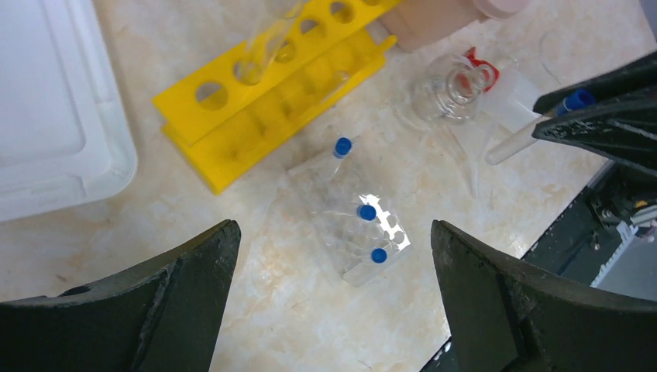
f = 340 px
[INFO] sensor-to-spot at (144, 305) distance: 76mm.
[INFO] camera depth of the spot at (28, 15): 267mm.
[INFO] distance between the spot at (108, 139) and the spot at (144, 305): 259mm.
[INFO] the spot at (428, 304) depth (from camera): 398mm.
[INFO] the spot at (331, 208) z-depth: 358mm.
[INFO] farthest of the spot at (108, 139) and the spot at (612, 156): The spot at (108, 139).
